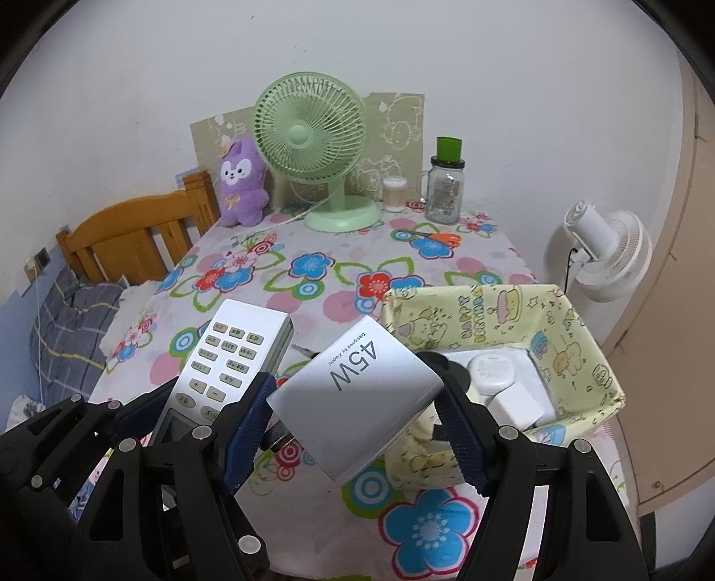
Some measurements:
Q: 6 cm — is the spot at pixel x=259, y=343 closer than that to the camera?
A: No
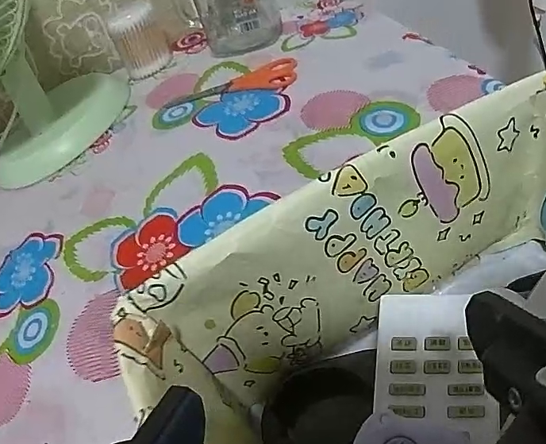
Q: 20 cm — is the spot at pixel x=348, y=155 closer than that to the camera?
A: No
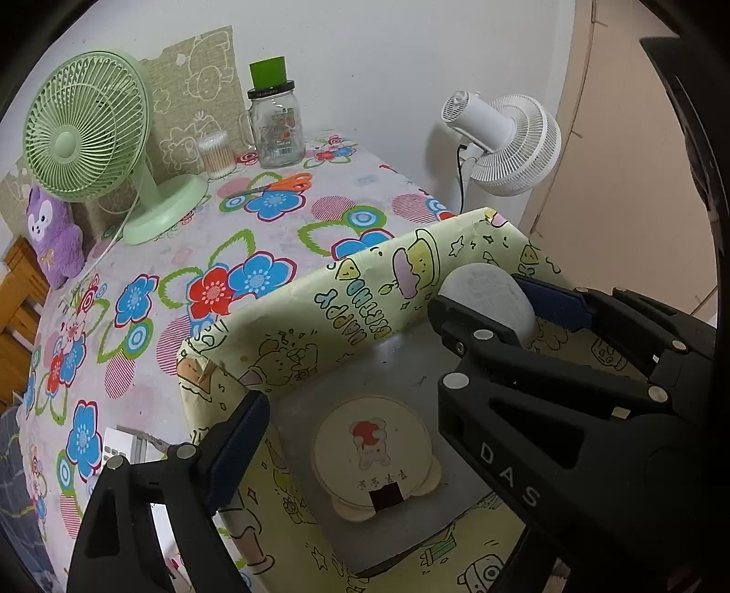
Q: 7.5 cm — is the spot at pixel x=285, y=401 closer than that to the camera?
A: No
